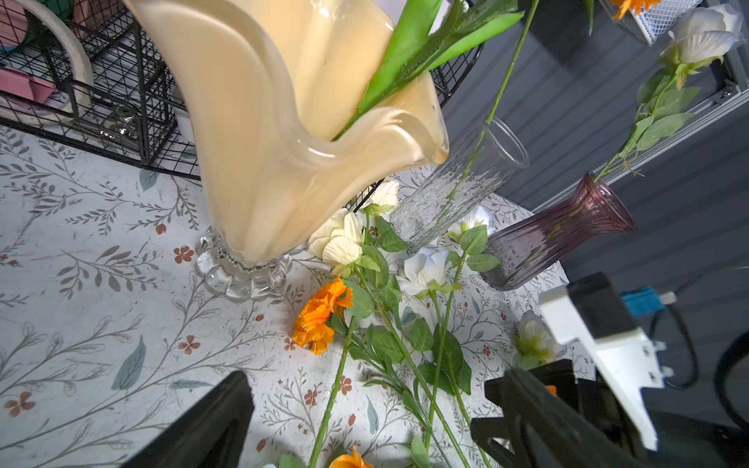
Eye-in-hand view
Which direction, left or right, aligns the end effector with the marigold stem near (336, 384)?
left
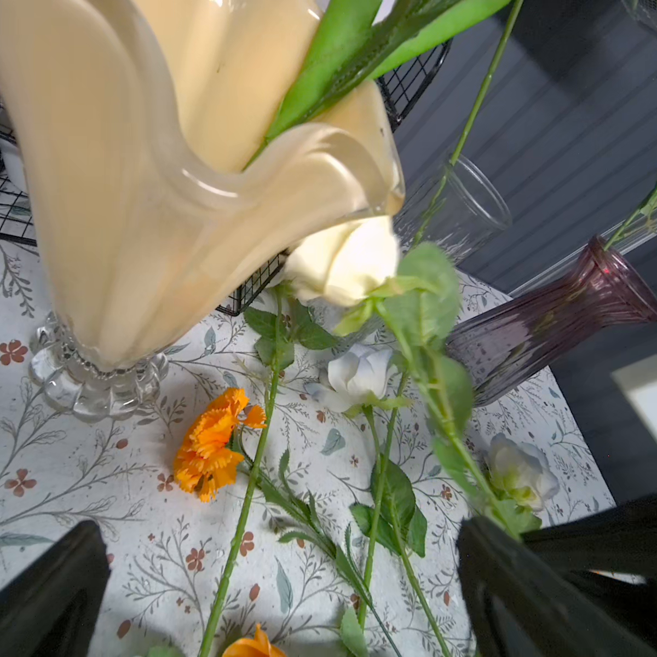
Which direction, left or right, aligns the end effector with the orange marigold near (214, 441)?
left
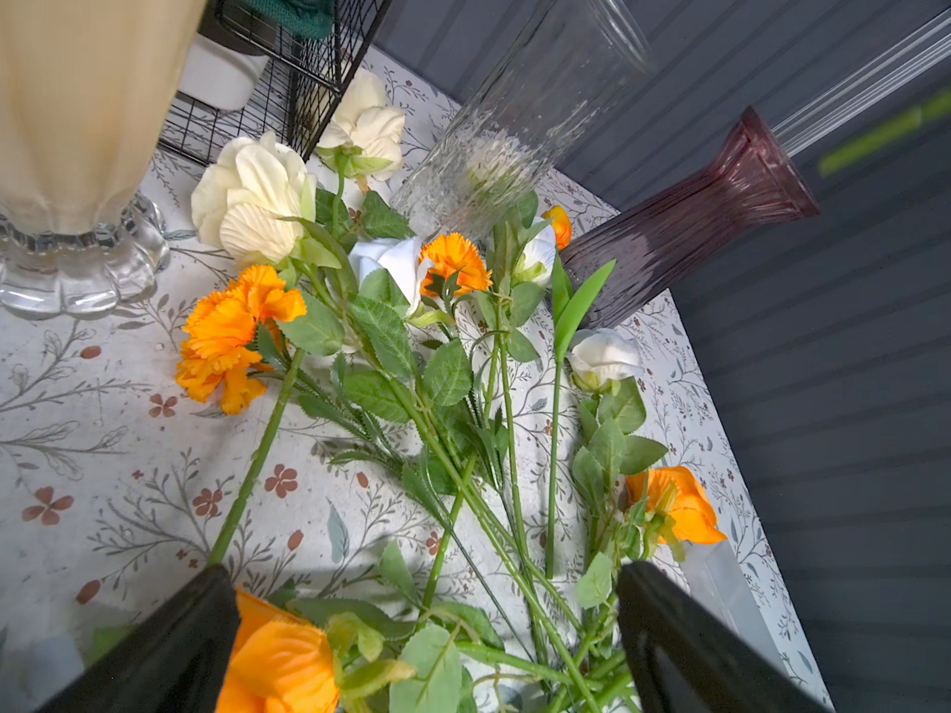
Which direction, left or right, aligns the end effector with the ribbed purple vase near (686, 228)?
right
